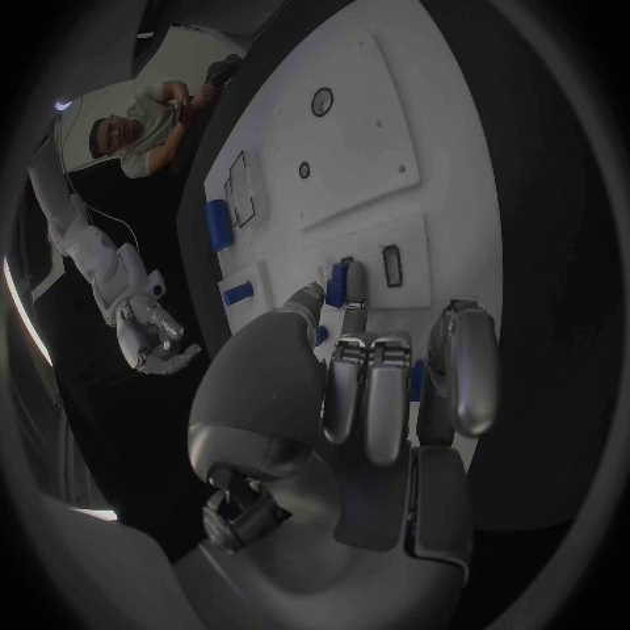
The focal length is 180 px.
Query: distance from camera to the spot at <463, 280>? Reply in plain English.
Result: From where the picture was taken, the spot at <463, 280> is about 9.5 centimetres away.
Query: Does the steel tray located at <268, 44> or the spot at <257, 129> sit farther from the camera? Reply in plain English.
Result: The camera can't see the steel tray from here.
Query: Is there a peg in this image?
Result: Yes
